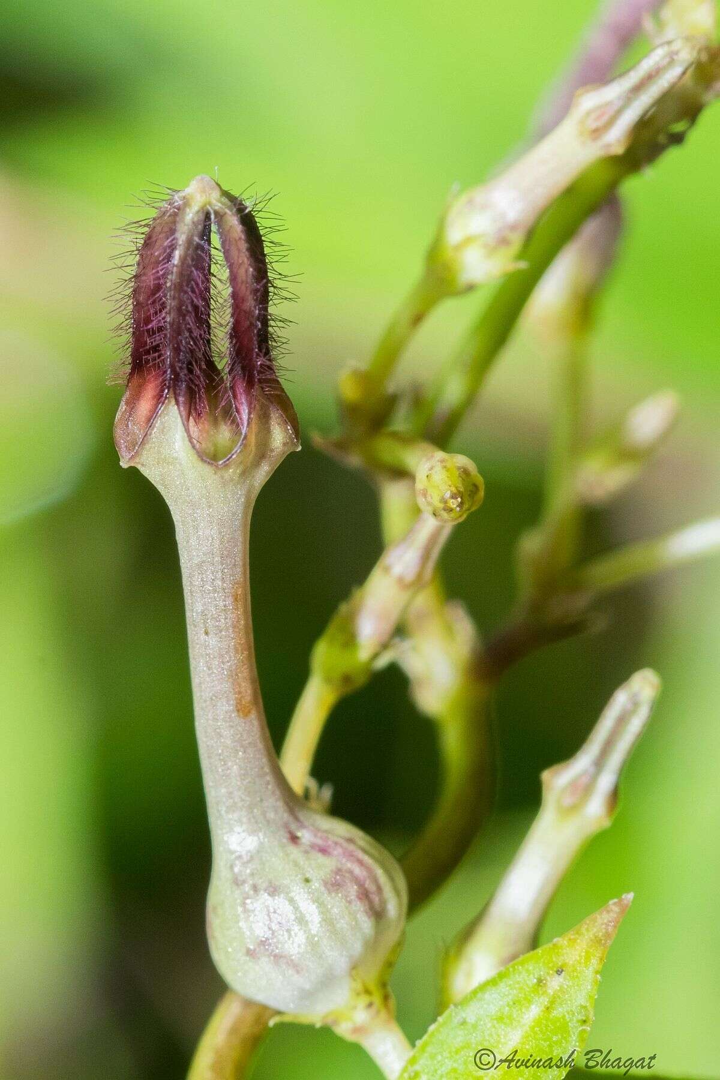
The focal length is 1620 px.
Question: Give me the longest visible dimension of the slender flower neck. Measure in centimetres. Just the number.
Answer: 1.5

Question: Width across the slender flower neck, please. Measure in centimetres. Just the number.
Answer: 0.2

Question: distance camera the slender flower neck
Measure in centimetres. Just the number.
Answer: 5.6

